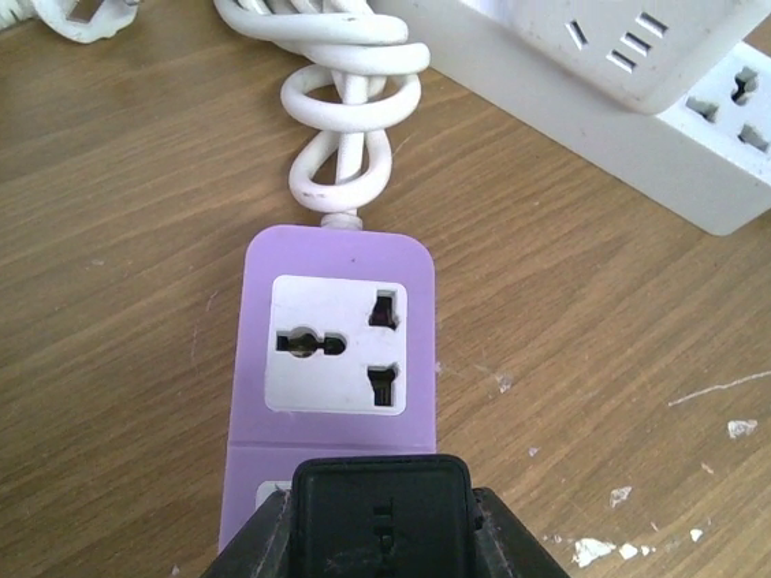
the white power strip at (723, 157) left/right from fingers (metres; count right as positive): +0.11
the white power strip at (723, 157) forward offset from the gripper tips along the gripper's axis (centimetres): 10
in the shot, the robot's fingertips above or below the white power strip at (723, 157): below
